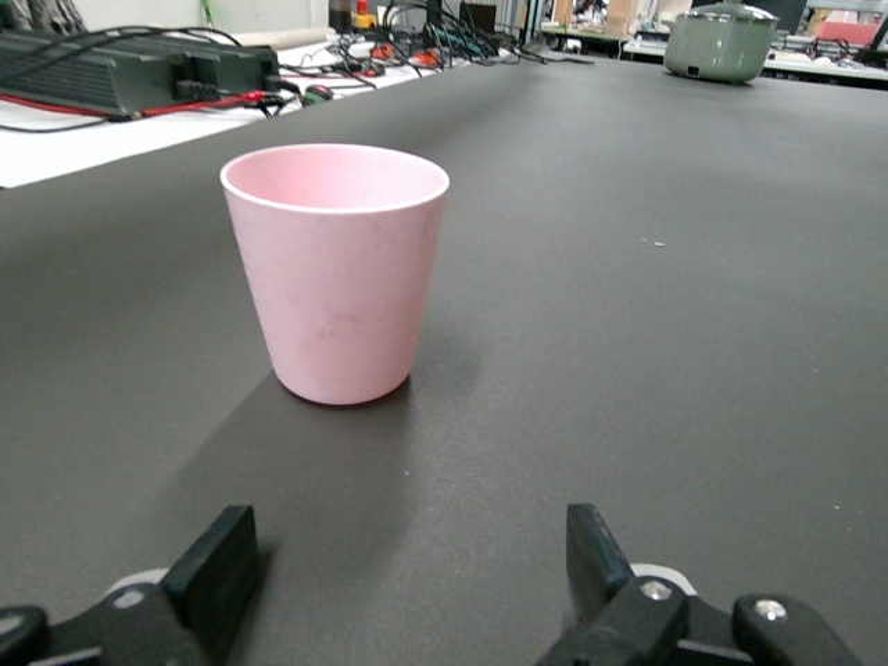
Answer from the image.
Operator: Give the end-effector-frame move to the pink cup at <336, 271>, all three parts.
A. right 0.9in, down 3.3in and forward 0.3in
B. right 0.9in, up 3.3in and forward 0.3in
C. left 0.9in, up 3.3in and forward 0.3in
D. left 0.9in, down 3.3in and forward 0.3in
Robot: C.
